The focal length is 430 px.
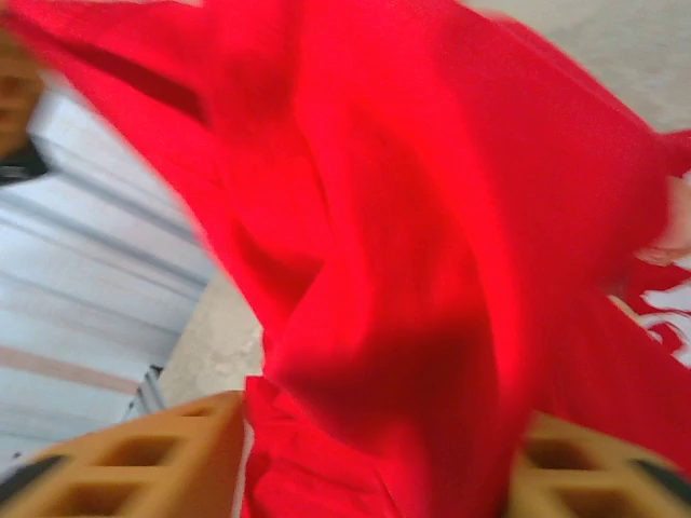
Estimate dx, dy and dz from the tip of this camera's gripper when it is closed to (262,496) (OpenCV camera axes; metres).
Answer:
(-0.076, 0.194, 0.305)

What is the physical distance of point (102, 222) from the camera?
0.701 meters

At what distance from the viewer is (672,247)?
243 mm

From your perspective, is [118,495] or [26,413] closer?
[118,495]

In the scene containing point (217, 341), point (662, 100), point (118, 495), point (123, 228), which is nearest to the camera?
point (118, 495)

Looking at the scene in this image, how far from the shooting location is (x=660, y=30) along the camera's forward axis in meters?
0.327

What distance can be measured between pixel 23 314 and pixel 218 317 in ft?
1.013

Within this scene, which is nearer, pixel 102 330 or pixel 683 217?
pixel 683 217

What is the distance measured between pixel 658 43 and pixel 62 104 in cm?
74.6

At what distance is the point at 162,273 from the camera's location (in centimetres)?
76.9

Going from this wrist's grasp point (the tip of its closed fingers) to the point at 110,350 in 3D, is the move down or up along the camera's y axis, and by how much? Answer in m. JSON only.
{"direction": "down", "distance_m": 0.132}

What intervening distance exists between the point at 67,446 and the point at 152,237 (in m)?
0.744

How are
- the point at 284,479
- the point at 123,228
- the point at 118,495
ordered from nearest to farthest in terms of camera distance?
1. the point at 118,495
2. the point at 284,479
3. the point at 123,228

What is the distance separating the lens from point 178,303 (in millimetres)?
794

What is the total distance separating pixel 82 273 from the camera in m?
0.698

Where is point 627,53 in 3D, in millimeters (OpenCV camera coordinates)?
(229, -163, 338)

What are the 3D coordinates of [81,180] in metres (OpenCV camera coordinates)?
(-0.418, -0.121, 0.674)

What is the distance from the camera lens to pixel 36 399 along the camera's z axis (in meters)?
0.695

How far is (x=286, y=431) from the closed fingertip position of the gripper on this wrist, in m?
0.362

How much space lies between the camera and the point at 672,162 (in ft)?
0.838

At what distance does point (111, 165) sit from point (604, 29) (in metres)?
0.692

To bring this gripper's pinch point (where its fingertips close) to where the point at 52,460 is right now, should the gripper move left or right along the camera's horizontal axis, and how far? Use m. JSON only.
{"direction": "left", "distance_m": 0.045}

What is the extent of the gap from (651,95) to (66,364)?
0.856 m

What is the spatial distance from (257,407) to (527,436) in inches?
17.37

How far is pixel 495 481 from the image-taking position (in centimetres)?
6.6

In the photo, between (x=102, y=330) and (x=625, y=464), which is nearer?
(x=625, y=464)

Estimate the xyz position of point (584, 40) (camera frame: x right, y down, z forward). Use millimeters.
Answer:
(216, -193, 376)
